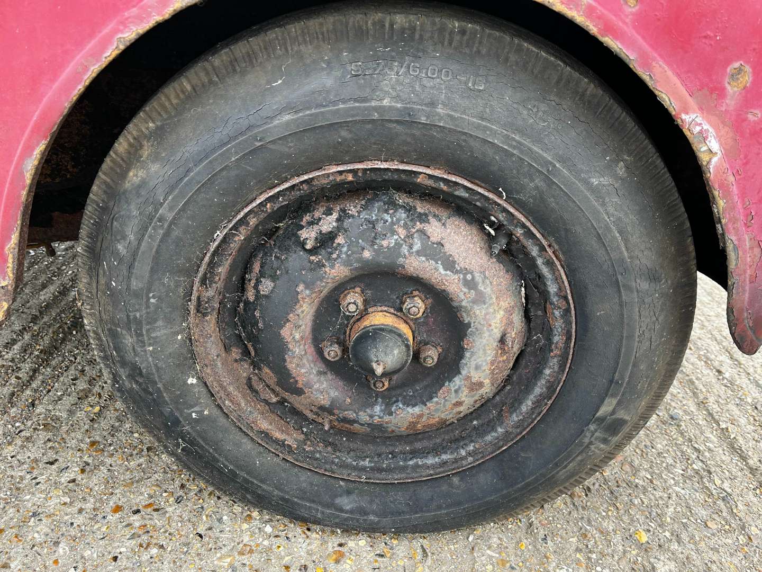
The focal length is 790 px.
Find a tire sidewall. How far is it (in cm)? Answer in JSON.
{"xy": [424, 130], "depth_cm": 86.2}
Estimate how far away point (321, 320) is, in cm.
101.8
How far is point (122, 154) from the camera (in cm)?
89.7
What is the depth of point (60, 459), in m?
1.184
